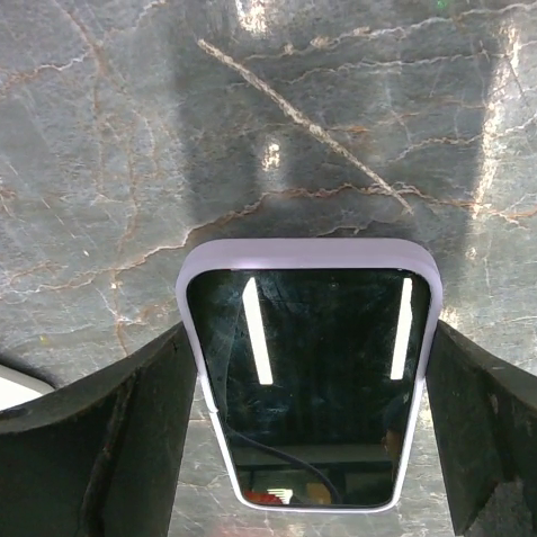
my fingertips and the phone seen at x=310, y=331: how far apart in cm? 1.6 cm
